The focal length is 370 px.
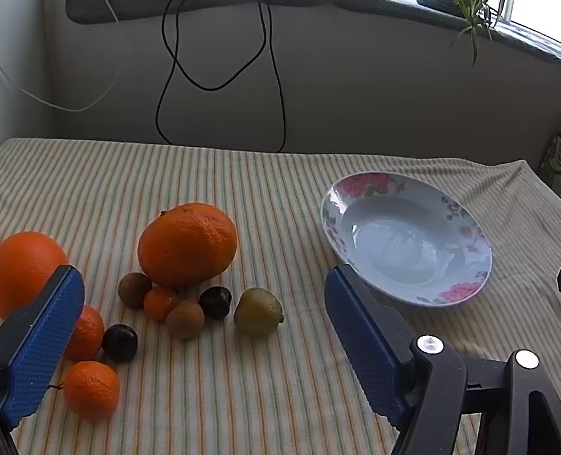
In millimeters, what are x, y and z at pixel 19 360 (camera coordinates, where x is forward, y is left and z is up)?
(62, 53, -31)

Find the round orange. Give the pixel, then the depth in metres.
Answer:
(25, 271), 0.180 metres

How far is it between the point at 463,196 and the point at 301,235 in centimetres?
24.9

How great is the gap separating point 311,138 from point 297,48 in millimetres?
169

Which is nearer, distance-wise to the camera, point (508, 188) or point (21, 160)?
point (21, 160)

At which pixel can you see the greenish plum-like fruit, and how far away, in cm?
(257, 311), 23.7 cm

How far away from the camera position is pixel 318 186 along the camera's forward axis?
1.313ft

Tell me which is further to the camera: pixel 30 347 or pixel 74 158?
pixel 74 158

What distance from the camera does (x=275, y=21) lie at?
1.658 ft

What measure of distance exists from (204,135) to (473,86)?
551mm

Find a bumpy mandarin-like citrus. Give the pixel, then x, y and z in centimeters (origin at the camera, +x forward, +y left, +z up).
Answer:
[187,244], at (23.2, 5.9, -1.1)

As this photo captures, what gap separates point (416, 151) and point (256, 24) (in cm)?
41.6

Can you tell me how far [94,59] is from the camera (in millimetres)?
478

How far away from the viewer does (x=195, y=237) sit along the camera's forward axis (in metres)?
0.23

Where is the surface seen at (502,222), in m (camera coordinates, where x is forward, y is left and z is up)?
(0.414, -0.285, -0.005)

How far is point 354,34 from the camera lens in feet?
1.78

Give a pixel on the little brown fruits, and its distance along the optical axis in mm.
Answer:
[185, 319], 225 mm

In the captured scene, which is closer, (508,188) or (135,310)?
(135,310)

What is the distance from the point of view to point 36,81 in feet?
1.45

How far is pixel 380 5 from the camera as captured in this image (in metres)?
0.52

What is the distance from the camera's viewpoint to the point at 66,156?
1.163 ft
